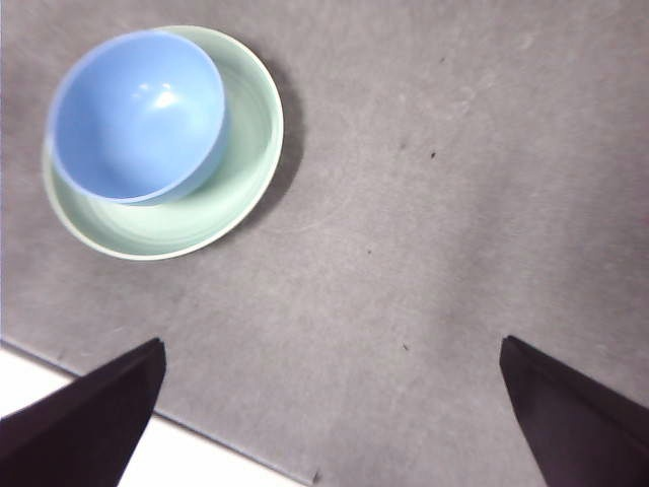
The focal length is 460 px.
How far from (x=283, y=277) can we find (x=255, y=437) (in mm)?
115

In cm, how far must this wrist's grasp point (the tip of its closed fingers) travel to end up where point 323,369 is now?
21.5

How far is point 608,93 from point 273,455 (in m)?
0.364

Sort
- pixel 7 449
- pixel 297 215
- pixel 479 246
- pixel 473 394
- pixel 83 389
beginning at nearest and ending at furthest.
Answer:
pixel 7 449 < pixel 83 389 < pixel 473 394 < pixel 479 246 < pixel 297 215

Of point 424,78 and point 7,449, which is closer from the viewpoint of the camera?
point 7,449

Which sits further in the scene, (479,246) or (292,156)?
(292,156)

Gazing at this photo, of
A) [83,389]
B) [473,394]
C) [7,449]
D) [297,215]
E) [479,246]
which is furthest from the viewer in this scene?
[297,215]

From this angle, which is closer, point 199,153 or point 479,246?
point 479,246

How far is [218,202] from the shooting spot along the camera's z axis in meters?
0.365

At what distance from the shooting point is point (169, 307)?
0.356m

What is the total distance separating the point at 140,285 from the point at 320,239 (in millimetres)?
149

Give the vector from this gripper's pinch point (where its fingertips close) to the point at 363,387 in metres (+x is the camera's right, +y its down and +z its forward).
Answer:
(0.021, 0.073, 0.199)

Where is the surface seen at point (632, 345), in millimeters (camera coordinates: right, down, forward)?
(199, 69, 305)

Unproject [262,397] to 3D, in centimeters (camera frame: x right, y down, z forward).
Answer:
(-5.1, 11.2, 33.0)

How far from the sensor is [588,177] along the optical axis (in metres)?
0.336

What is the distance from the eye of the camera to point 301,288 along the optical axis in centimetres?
34.5

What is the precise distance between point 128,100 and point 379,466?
33.9 cm

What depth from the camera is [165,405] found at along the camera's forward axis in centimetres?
33.8

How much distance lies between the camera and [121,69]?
359 millimetres

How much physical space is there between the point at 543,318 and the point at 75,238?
0.370m

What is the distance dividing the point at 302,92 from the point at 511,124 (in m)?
0.169

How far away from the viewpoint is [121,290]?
0.366 m

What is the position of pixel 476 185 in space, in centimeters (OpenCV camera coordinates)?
(10.8, -4.3, 34.6)

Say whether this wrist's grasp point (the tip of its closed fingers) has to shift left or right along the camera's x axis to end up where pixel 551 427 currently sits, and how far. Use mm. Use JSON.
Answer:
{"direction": "right", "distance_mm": 46}

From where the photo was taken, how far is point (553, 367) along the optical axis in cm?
10.1

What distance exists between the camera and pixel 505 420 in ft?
1.000

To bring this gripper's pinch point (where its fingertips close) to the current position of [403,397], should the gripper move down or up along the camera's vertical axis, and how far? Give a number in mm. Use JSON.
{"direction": "down", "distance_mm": 78}
